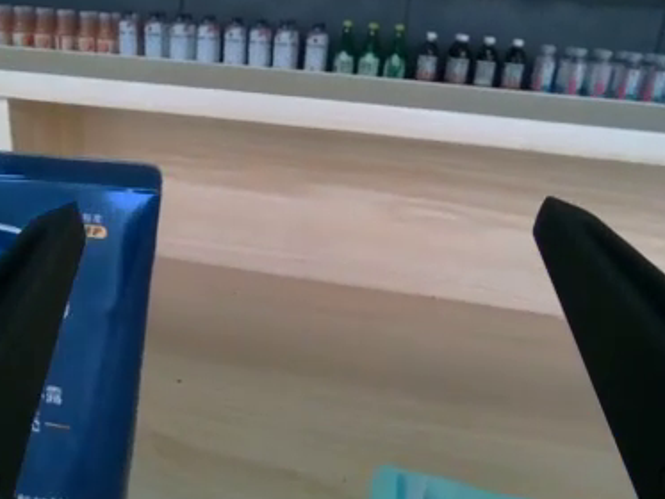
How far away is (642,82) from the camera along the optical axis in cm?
166.7

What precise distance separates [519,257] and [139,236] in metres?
0.352

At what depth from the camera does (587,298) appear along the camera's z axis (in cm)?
11.1

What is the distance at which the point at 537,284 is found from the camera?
453 mm

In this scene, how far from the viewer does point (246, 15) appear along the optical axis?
197.7 centimetres

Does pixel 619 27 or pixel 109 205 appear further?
pixel 619 27

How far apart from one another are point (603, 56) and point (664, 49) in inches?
10.14

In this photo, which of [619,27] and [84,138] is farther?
[619,27]

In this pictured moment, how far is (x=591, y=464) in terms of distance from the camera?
1.076ft

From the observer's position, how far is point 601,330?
10.6cm

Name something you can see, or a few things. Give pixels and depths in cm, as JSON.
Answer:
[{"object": "tube", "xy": [98, 334], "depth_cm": 14.7}]

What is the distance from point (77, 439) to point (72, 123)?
1.115 ft

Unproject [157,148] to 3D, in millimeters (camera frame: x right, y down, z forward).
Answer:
(-134, -77, 435)

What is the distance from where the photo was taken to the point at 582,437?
1.129ft

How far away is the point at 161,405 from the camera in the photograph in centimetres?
31.4

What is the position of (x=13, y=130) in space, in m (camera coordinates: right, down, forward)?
(-0.217, -0.081, 0.374)

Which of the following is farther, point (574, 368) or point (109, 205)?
point (574, 368)
